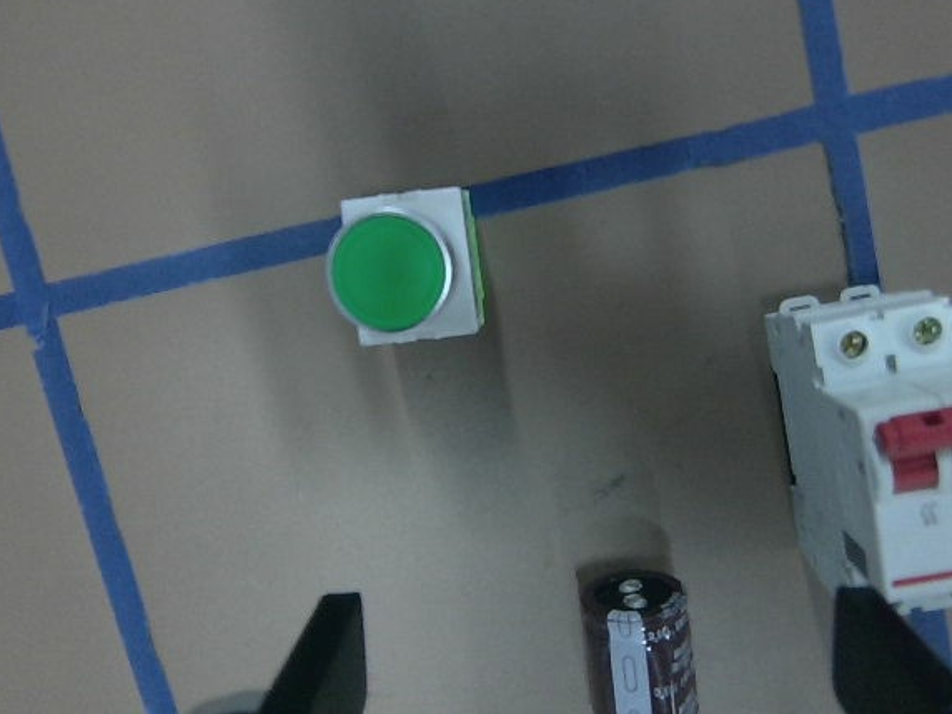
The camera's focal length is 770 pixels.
**Question:** The green-capped push button at <396, 268> is on the left or the right of the end effector?
**Answer:** left

**Question:** how far forward along the approach axis is the capacitor at <641, 649> relative to the finger tips
Give it in centimetres.
**Answer:** about 4.9 cm

**Question:** How far is it, along the gripper's heading, from the fingertips to the green-capped push button at <396, 268> (centimetres)?
**Answer:** about 1.3 cm

**Question:** Camera view: the capacitor at <641, 649> left or right of the gripper?
**Answer:** right

